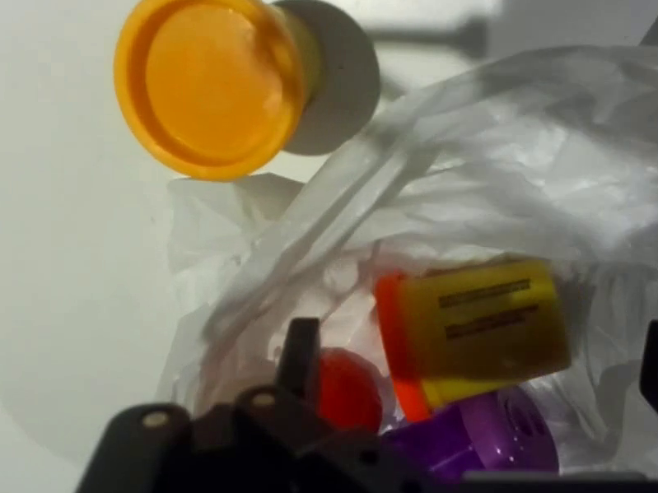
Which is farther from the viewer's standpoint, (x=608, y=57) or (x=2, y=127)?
(x=2, y=127)

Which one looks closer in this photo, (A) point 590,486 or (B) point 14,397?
(A) point 590,486

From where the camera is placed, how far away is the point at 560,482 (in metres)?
0.093

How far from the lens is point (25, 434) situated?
312 millimetres

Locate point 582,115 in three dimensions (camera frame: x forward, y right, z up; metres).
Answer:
(0.157, 0.068, 0.035)

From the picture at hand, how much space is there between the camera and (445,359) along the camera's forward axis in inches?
7.23

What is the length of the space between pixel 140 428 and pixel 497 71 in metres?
0.113

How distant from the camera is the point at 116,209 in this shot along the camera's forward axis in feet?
0.810

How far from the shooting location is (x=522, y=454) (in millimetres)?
196

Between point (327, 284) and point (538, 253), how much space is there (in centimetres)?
7.3

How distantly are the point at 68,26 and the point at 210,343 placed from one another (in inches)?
5.07

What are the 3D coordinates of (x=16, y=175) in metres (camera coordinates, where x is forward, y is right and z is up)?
(0.252, -0.125, 0.028)

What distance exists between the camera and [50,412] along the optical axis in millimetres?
302

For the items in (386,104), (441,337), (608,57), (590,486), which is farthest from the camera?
(386,104)

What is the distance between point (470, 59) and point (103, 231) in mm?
159

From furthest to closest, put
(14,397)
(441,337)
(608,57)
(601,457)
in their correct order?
(14,397), (601,457), (441,337), (608,57)

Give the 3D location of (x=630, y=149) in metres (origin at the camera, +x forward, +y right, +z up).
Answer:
(0.166, 0.085, 0.028)

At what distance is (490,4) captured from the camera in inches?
7.29

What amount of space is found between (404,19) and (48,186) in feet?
0.510

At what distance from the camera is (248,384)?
0.232 m

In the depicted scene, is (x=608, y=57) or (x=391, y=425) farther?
(x=391, y=425)

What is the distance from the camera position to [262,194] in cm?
22.7

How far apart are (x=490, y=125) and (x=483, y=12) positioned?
44mm
